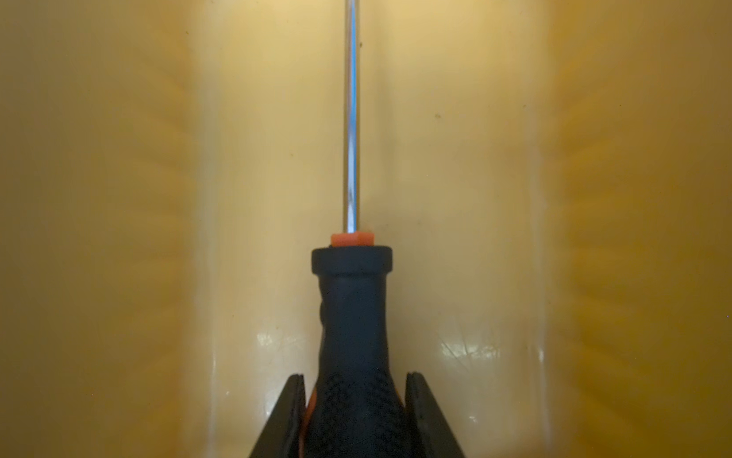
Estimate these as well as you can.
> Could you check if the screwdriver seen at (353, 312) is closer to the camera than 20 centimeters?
Yes.
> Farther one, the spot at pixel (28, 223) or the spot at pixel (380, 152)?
The spot at pixel (380, 152).
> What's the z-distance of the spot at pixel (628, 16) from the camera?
8.2 centimeters.
